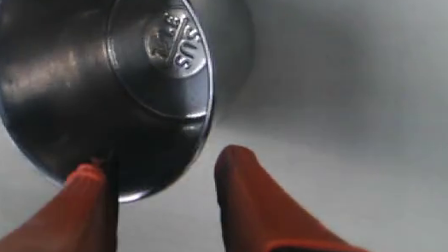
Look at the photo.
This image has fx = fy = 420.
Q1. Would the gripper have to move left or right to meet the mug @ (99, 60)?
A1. Left

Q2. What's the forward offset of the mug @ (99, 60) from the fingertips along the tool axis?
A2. 90 millimeters

